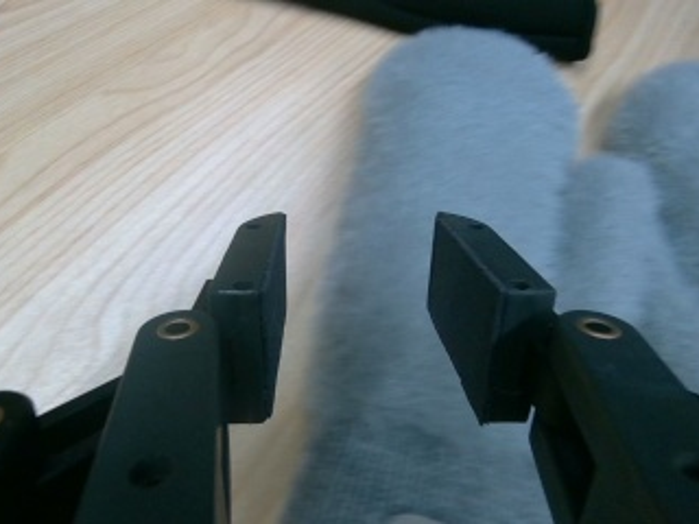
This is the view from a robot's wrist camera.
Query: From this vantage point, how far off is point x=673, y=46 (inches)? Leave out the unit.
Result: 9.8
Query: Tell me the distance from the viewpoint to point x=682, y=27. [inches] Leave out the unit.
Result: 10.2
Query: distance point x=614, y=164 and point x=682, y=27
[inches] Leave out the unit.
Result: 5.8
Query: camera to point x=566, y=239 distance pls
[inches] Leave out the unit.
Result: 6.4
